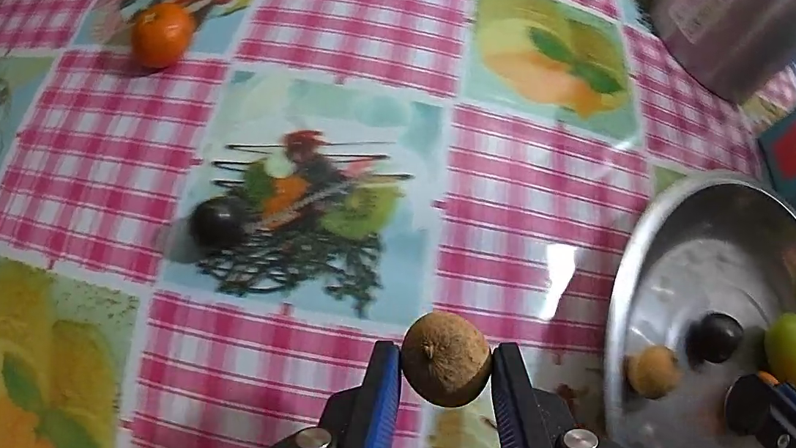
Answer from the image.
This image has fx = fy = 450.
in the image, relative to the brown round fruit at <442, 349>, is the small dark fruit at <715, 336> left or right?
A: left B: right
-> B
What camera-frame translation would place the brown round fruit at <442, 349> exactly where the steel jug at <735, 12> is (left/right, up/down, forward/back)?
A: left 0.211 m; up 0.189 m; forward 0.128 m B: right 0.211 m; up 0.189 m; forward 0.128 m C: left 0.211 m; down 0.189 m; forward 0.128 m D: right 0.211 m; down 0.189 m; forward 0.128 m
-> B
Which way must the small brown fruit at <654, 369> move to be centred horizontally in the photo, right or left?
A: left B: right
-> A
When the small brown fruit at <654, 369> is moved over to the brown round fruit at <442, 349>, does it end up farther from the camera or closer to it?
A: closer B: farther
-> A
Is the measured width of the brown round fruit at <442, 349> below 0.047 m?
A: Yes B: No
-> A
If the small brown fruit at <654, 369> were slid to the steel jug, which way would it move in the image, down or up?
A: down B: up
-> B
